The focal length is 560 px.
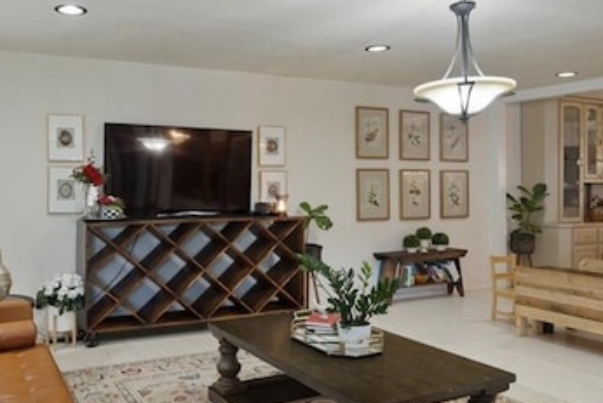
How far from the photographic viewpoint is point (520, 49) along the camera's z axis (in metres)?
4.77

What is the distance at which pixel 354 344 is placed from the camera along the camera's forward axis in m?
2.73

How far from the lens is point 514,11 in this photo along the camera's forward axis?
3.70 metres

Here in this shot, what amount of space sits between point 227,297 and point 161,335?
680 millimetres

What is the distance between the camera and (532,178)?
7.35 m

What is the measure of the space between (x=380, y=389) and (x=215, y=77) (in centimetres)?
373

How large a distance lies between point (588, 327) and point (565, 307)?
25cm

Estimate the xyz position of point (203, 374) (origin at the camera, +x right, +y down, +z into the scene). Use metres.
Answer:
(-0.68, 1.16, 3.74)

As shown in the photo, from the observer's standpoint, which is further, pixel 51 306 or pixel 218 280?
pixel 218 280

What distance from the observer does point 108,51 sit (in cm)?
440

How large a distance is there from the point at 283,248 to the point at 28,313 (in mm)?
2735

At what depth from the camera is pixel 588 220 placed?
7.64m

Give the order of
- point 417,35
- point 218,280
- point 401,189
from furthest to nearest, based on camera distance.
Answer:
1. point 401,189
2. point 218,280
3. point 417,35

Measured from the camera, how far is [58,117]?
4486 millimetres

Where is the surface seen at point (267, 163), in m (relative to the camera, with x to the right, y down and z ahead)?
(-0.36, -0.39, 5.59)

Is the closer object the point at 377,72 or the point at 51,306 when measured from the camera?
the point at 51,306

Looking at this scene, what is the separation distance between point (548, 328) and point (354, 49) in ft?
9.64

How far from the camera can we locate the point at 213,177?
17.0ft

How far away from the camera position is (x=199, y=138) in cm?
509

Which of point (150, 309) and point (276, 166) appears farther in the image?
point (276, 166)

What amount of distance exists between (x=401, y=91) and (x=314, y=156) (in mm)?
1421

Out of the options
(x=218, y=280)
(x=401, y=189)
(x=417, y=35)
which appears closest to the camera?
(x=417, y=35)

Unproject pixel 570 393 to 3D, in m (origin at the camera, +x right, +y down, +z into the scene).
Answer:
(1.61, 1.16, 3.68)
